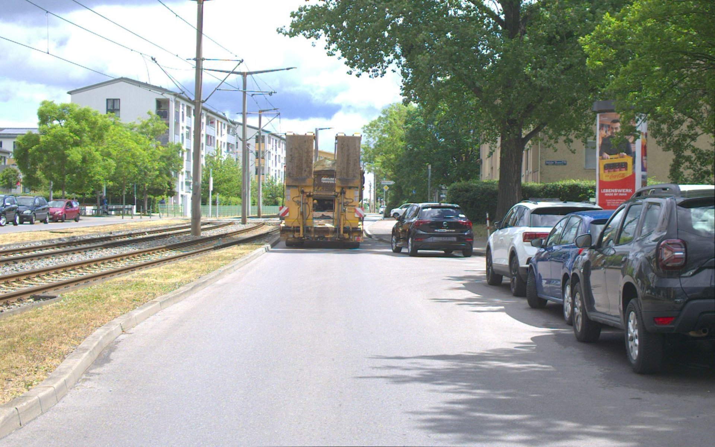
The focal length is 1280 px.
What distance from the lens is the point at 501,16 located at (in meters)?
45.2

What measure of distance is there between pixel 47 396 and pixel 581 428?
3.86 meters

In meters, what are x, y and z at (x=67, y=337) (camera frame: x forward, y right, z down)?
(13.41, -3.02, 1.23)

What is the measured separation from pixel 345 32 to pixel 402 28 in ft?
6.33

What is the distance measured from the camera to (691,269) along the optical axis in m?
10.9

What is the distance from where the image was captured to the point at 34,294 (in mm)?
20210

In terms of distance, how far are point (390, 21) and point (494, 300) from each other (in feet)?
77.3

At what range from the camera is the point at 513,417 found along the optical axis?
9.32 metres

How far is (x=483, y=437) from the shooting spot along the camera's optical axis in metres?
8.48

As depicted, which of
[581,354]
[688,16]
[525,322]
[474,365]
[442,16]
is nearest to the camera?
[474,365]

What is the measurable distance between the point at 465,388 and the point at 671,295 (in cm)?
194

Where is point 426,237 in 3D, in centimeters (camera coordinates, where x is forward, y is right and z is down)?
(3391, 190, 47)

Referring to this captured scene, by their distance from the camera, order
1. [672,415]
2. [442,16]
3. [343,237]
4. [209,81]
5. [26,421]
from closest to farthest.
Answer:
1. [26,421]
2. [672,415]
3. [343,237]
4. [442,16]
5. [209,81]

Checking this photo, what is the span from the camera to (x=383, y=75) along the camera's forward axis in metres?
44.1

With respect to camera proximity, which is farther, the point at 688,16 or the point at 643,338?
the point at 688,16

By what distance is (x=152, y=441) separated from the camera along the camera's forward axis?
27.5ft

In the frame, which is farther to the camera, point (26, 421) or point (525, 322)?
point (525, 322)

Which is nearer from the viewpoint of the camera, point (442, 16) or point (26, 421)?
point (26, 421)

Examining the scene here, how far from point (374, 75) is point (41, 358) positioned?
32.7m

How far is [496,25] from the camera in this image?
46.4 metres

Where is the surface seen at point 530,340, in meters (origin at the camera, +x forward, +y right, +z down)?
(14.50, 1.99, 1.37)

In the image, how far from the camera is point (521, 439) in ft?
27.6

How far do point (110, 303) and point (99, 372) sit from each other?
6368 millimetres
